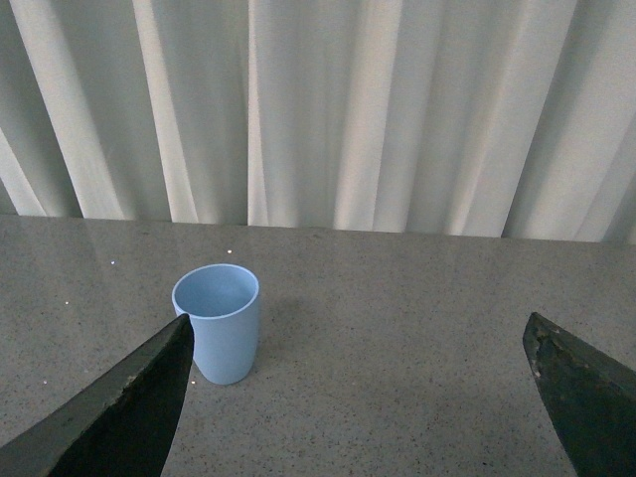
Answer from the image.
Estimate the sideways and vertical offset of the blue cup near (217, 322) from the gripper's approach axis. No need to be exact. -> Go 95 mm to the left and 159 mm down.
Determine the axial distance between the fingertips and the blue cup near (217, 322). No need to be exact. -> Approx. 184 mm.
